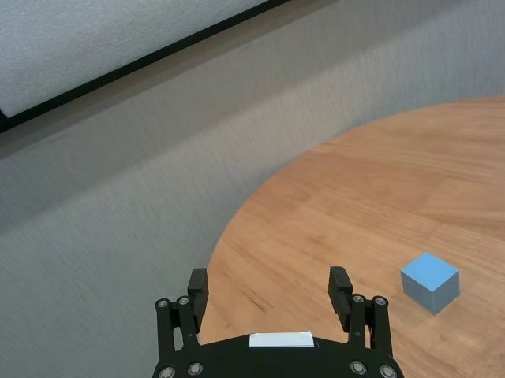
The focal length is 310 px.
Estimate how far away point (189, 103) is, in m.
0.463
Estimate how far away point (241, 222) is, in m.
0.459
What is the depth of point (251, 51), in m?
0.466
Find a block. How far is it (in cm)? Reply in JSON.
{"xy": [430, 281], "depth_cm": 24.1}
